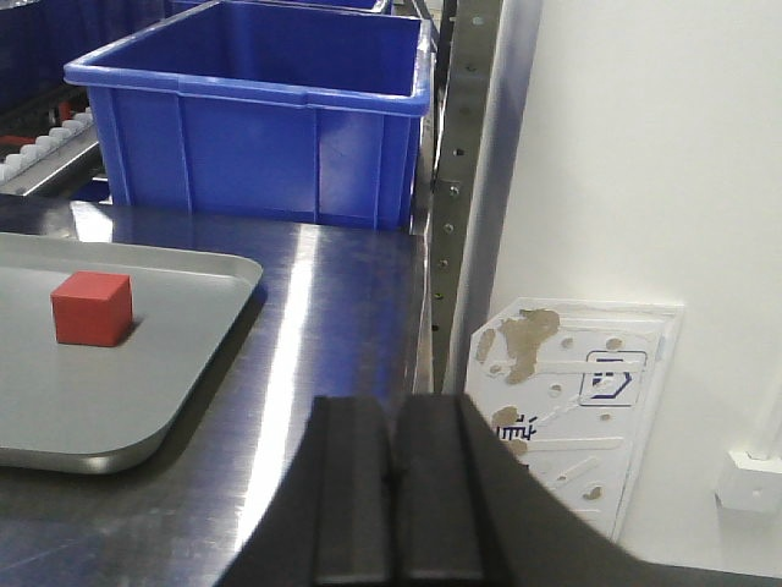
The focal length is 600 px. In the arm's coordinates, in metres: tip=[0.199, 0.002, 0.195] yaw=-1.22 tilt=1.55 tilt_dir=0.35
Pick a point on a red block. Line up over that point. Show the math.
Red block: pixel (92, 310)
Spot straight below the gripper: (393, 422)
Error right in the image ≈ -0.173 m
Error up in the image ≈ 0.229 m
Image right, in the arm's axes = (cos(yaw), sin(yaw)) = (cos(-1.22), sin(-1.22)) = (0.344, -0.939)
Image up, in the arm's axes = (-sin(yaw), cos(yaw)) = (0.939, 0.344)
Move = error right · image right + error up · image up = -0.173 · (0.344, -0.939) + 0.229 · (0.939, 0.344) = (0.156, 0.241) m
New position = tip + move = (0.199, 0.002) + (0.156, 0.241) = (0.355, 0.243) m
Distance to move = √(0.156² + 0.241²) = 0.287 m
Lined up to begin with (within 0.02 m)? 0.287 ≥ 0.02, so no
